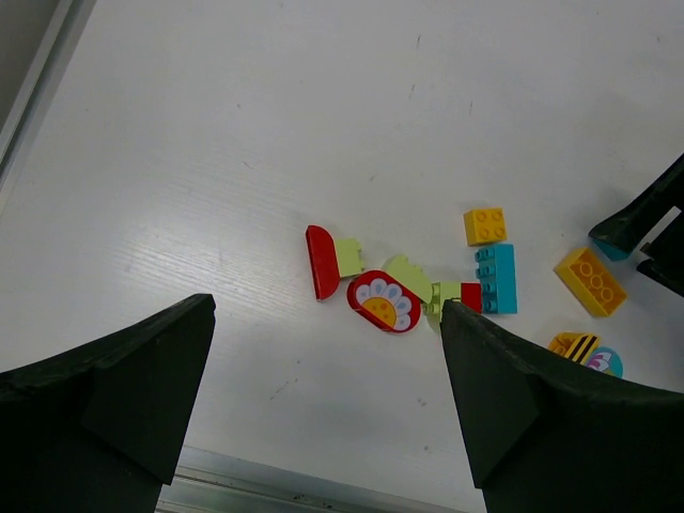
i need the depth for point (x=591, y=206)
The camera is 43.6 centimetres from point (x=591, y=206).
I want the one farther from the camera, point (x=544, y=120) or point (x=76, y=220).
point (x=544, y=120)
I want to know how far point (x=188, y=461) is from the camera.
That's 34.1 centimetres.
Point (x=435, y=51) — depth?
Roughly 42.9 centimetres.
